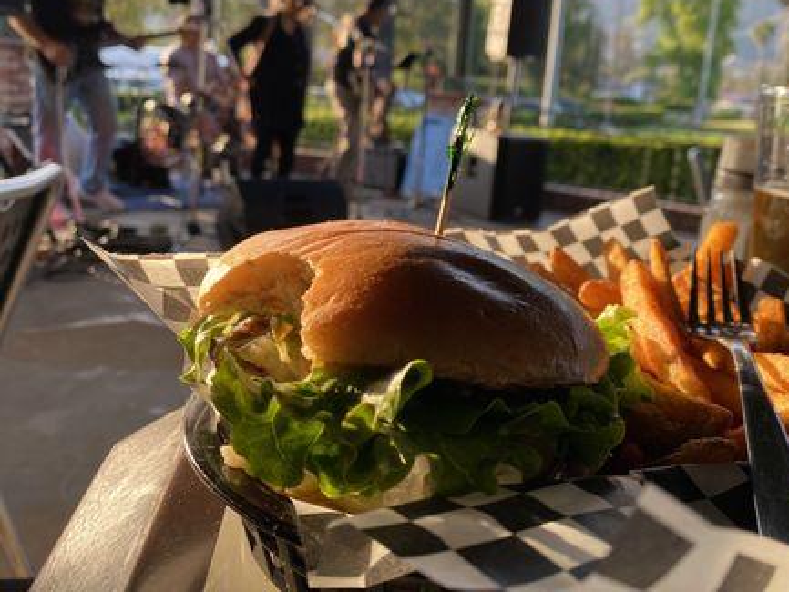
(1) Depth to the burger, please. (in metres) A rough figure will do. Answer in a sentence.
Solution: I'd estimate 0.35 metres.
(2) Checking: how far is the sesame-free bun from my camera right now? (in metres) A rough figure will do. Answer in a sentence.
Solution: The sesame-free bun sits about 0.35 metres away.
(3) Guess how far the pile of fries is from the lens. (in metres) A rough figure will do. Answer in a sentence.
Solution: It's roughly 0.47 metres from the lens.
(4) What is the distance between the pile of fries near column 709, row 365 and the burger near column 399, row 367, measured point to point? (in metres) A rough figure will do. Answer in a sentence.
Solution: I get 0.17 metres.
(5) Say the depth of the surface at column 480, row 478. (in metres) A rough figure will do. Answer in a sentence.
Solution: It's about 0.33 metres away.
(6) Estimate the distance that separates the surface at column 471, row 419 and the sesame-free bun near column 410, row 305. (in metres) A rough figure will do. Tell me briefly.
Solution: About 0.04 metres apart.
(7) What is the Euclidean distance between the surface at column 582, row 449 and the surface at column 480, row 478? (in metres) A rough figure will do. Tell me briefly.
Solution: 0.04 metres
